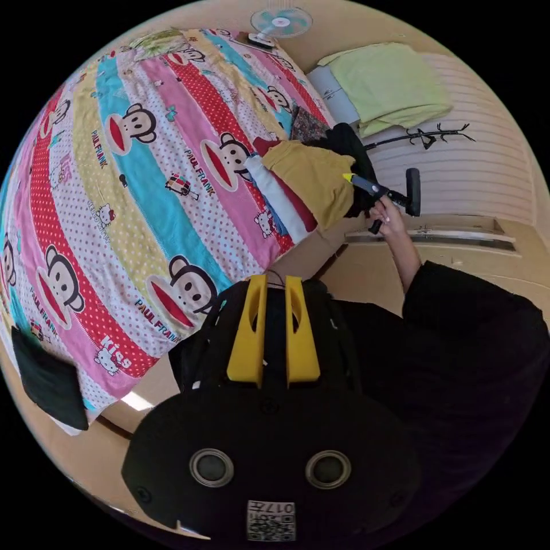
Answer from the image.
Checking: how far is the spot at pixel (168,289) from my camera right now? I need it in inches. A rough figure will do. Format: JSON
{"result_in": 15}
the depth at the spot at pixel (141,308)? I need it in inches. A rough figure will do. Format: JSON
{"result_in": 13}
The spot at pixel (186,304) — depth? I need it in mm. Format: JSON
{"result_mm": 415}
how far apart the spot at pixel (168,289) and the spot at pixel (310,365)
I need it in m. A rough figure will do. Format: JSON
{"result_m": 0.45}
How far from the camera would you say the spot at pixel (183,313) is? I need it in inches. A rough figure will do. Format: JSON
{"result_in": 16}
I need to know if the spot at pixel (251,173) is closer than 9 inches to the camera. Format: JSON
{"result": false}
